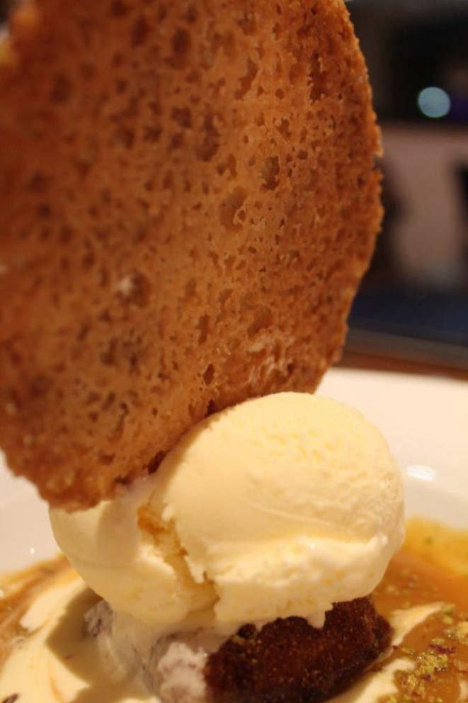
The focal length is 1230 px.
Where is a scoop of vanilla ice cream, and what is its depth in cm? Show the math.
Pixel: (248, 520)
Edges: (78, 571), (398, 472)
Span in the image = √((398 − 78)² + (571 − 472)²) = 335 px
Physical span ≈ 5.6 cm
Depth = focal length × physical span / span in the image = 1230 × 5.6 / 335 = 20.6 cm
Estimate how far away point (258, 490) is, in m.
0.203
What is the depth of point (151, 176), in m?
0.188
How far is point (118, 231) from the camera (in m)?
0.185
